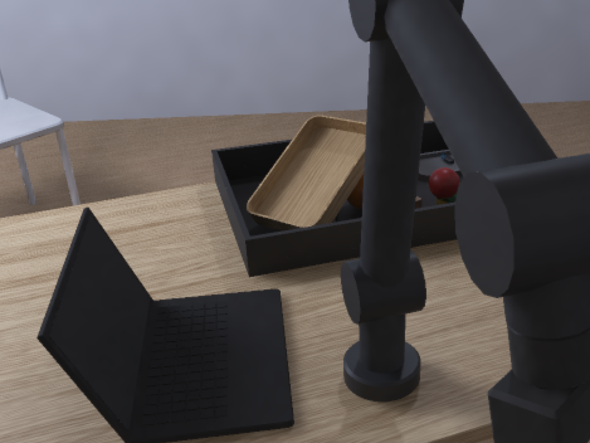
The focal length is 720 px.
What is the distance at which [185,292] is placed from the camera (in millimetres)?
1242

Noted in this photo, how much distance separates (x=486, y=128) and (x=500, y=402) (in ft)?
0.63

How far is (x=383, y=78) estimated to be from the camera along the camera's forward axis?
0.74 meters

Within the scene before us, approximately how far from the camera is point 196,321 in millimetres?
1146

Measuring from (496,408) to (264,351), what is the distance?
603 millimetres

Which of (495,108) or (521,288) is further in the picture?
(495,108)

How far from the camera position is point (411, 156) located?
795 mm

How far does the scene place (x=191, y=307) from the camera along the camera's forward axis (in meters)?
1.18

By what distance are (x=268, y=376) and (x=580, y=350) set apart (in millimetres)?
613

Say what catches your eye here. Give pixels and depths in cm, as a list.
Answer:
- laptop [165, 350]: 109.0 cm
- tray [311, 175]: 141.3 cm

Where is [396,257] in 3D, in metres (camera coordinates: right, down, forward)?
(0.124, 0.044, 0.877)

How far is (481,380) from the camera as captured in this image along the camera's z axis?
100.1 cm

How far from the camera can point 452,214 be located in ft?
4.31

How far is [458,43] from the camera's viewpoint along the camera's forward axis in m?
0.58

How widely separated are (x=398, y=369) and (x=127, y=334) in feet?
1.28

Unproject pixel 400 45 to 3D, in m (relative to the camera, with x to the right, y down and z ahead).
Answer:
(0.093, -0.155, 0.635)
